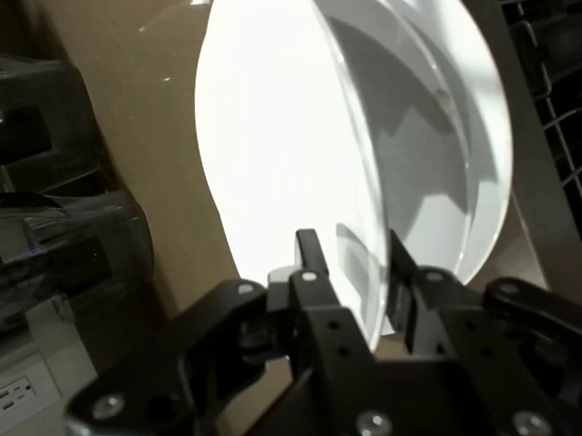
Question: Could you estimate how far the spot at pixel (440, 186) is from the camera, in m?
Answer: 0.184 meters

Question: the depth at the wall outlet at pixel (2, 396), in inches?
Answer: 22.9 inches

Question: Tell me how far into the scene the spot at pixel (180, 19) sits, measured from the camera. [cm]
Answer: 38.5 centimeters

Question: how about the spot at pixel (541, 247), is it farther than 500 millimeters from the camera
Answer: no

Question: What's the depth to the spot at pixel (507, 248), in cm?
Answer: 20.0 centimeters

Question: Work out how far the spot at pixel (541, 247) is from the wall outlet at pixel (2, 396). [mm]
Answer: 670 millimeters

